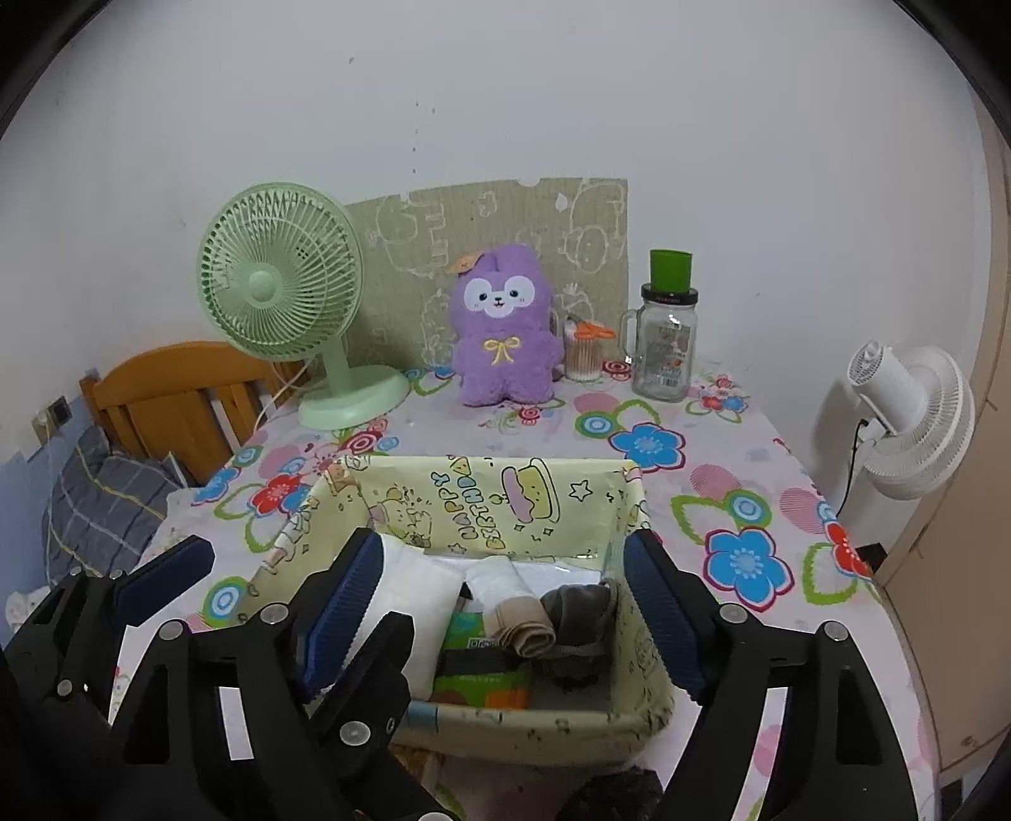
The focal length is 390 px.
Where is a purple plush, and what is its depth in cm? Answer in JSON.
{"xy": [502, 328], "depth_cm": 45.7}
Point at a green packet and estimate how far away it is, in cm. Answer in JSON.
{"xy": [479, 683], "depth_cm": 17.0}
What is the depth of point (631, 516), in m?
0.188
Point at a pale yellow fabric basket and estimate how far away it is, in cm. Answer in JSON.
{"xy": [492, 465], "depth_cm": 22.8}
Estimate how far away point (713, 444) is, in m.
0.376
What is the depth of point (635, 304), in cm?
53.9
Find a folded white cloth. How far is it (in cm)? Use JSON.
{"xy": [423, 594], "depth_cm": 20.8}
